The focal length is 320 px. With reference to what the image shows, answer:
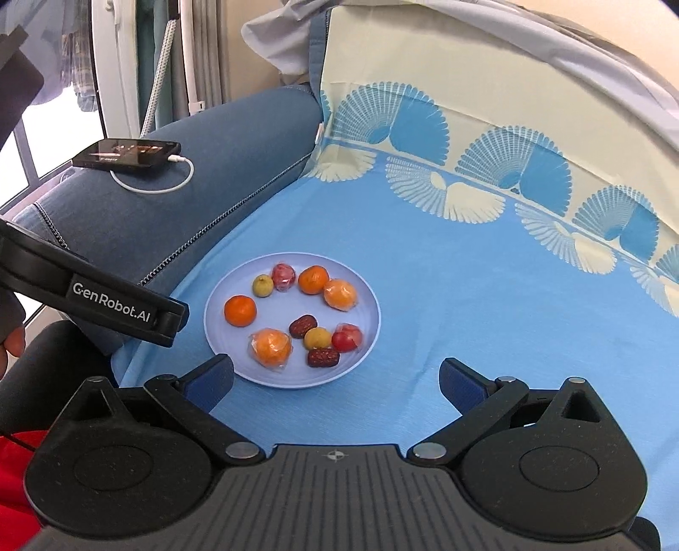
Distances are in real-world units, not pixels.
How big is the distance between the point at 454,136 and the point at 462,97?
3.60 inches

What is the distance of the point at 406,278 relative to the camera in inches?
17.20

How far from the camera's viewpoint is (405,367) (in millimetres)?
331

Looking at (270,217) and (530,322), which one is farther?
(270,217)

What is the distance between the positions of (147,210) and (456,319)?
403mm

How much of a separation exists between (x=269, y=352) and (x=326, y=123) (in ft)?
1.828

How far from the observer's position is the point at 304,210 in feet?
1.786

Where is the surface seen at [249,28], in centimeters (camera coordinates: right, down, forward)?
(-20.8, -60.7, 54.8)

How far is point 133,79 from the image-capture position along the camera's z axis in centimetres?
70.7

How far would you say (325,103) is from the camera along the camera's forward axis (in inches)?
25.08

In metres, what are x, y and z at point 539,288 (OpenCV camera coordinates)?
(0.324, 0.006, 0.435)

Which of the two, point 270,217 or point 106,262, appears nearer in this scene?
point 106,262

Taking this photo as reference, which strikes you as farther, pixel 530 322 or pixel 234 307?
pixel 530 322

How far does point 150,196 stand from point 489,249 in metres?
0.515

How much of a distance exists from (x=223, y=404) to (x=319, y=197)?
1.368ft

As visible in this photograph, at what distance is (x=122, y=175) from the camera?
0.303 metres

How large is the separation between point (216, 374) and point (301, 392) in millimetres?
205

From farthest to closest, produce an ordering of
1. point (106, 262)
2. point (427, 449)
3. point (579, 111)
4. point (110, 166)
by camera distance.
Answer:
point (579, 111) > point (110, 166) > point (106, 262) > point (427, 449)

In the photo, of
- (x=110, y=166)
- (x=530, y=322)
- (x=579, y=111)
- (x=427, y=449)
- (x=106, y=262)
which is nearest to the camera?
(x=427, y=449)

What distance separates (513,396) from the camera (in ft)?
0.251

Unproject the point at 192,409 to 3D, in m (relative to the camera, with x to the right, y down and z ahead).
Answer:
(-0.037, 0.032, 0.071)

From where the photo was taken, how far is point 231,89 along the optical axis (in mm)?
927

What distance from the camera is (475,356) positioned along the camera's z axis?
13.53 inches
